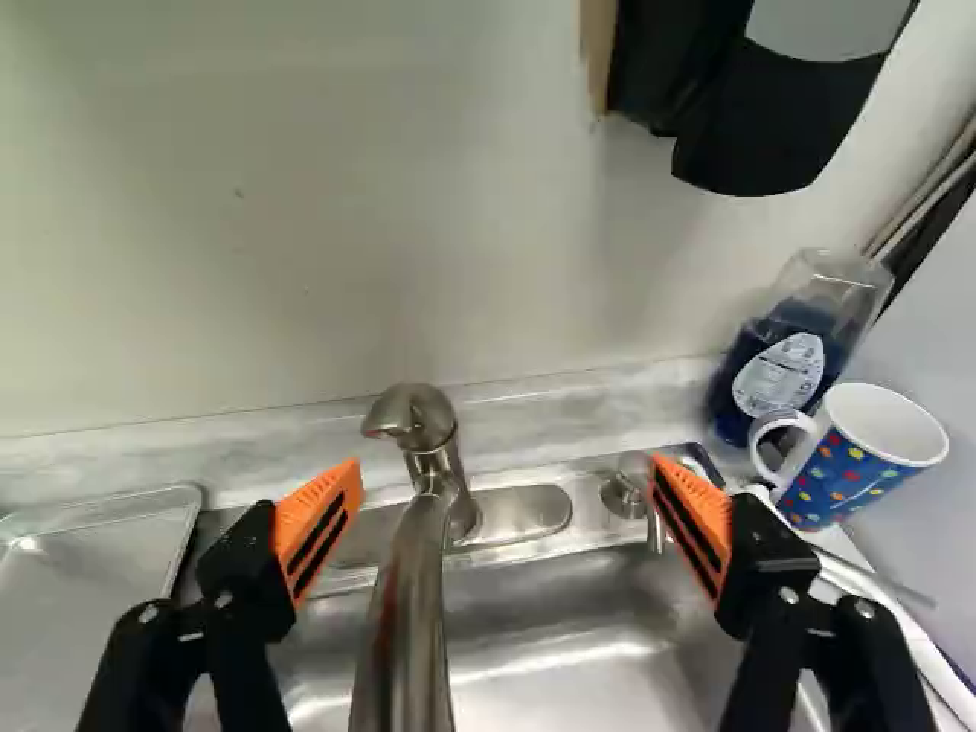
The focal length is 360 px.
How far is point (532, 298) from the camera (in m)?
0.338
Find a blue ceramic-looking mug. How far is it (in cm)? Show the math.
Pixel: (870, 438)
Edge pixels: (824, 397), (875, 500)
Size in pixels = sqrt((875 - 824)^2 + (500 - 397)^2) = 115 px
Actual size ≈ 9.9 cm
Depth = focal length * actual size / size in pixels = 360 * 9.9 / 115 = 31.0 cm
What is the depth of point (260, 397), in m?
0.365
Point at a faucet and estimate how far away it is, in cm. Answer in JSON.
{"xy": [401, 690], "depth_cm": 13.3}
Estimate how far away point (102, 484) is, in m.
0.371
